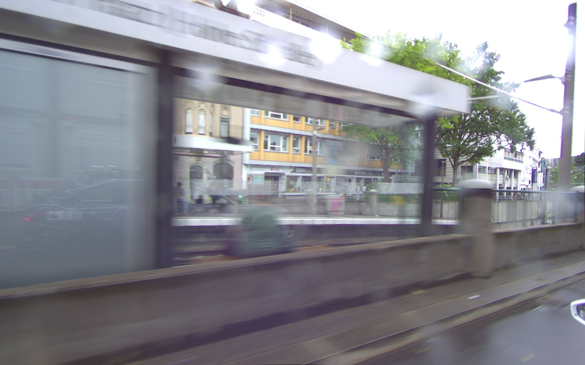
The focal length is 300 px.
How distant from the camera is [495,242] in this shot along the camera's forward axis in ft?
16.1

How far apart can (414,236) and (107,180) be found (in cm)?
380

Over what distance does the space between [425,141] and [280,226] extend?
8.73 feet

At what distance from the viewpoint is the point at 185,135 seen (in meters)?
2.77

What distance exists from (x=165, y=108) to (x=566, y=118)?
8.97m

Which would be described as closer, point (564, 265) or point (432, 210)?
point (432, 210)

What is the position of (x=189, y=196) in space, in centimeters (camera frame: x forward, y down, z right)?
(280, 11, -99)

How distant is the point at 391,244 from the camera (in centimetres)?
1356

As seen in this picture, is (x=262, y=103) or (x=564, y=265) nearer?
(x=262, y=103)

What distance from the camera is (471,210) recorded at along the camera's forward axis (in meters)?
4.51

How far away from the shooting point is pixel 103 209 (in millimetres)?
2462

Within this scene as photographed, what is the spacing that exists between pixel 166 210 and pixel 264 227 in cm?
107

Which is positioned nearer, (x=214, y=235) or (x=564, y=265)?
(x=564, y=265)

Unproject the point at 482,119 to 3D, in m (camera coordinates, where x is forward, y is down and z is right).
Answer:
(35.22, -7.31, 22.00)

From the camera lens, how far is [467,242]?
452 cm

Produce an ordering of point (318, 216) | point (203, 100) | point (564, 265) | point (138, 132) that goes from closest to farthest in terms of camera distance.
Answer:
point (138, 132) → point (203, 100) → point (564, 265) → point (318, 216)

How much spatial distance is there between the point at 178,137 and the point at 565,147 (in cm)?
887

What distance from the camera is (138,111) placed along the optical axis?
2533 millimetres

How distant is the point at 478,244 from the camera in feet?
14.8

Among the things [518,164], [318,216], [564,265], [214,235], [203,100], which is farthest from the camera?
[518,164]

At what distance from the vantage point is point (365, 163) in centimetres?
3996

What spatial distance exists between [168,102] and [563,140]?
892cm

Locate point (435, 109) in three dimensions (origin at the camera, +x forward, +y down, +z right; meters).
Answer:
(4.66, -1.13, 2.19)
